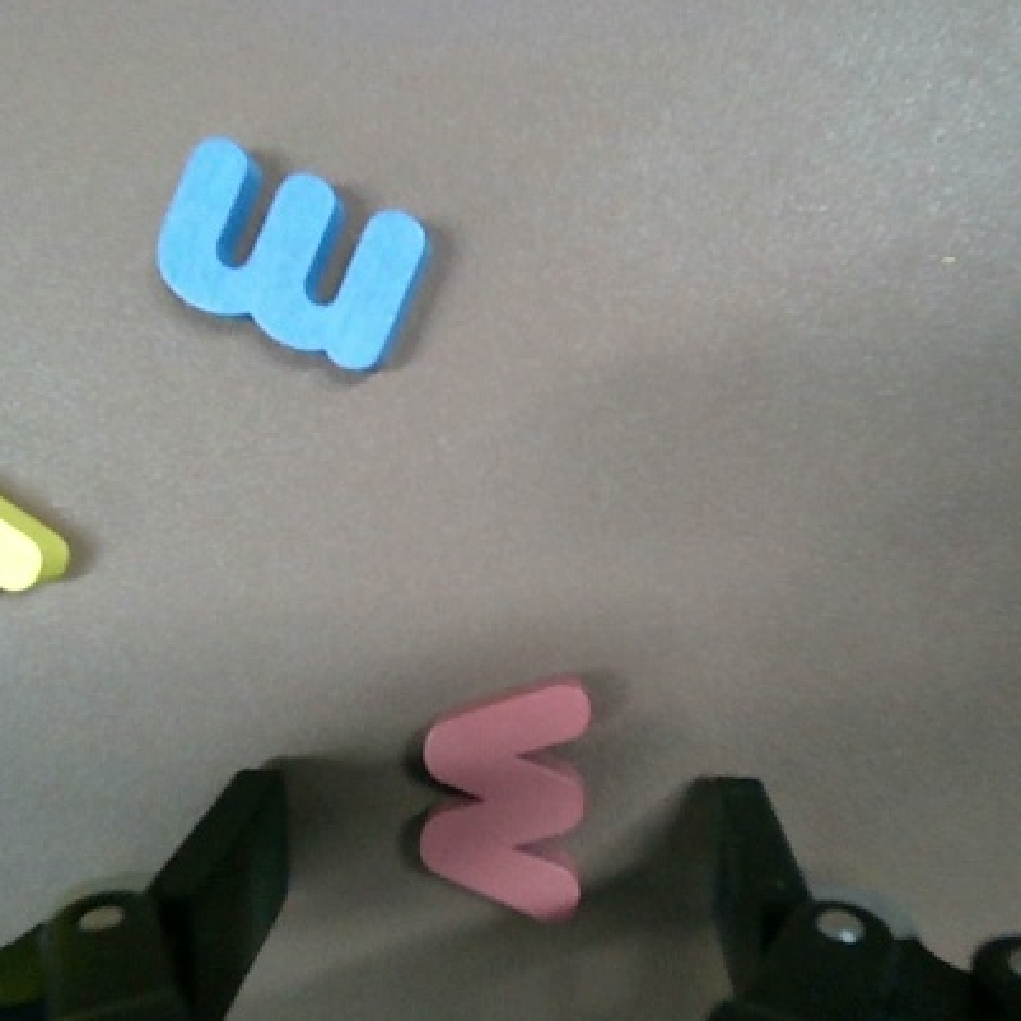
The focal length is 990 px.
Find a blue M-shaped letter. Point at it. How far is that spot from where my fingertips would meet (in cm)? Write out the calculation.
Where the fingertips would meet: at (498, 844), depth ≈ 16.4 cm
Blue M-shaped letter: at (273, 288), depth ≈ 14.0 cm
Ahead = object depth − fingertip depth = 14.0 − 16.4 = -2.4 cm
Right of the fingertips ≈ -3.0 cm
Down from the fingertips ≈ -8.8 cm
Straight-line distance = √(ahead² + right² + down²) = √((-2.4)² + (-3.0)² + (-8.8)²) = 9.6 cm
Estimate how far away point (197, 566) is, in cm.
15.0
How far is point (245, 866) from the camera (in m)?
0.139
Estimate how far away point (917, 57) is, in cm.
14.8
